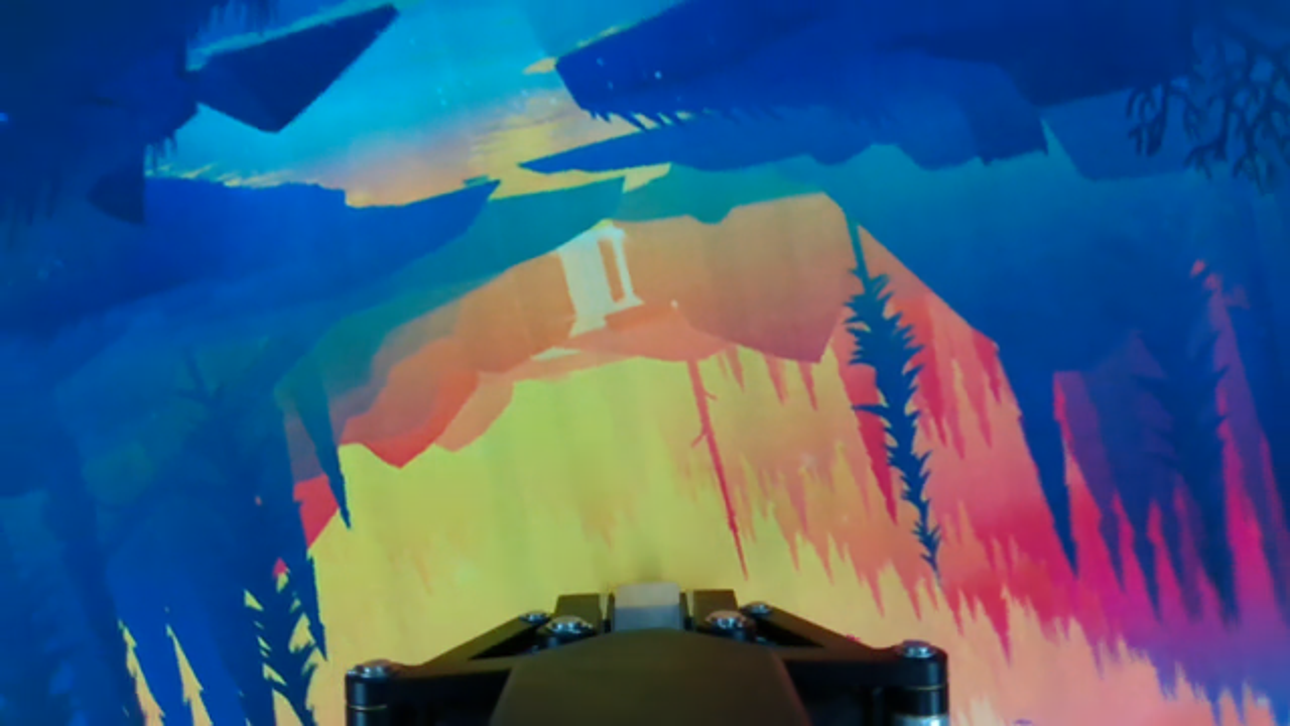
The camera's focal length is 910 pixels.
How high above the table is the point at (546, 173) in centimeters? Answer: 0.0 centimeters.
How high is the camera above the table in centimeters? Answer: 28.6 centimeters.
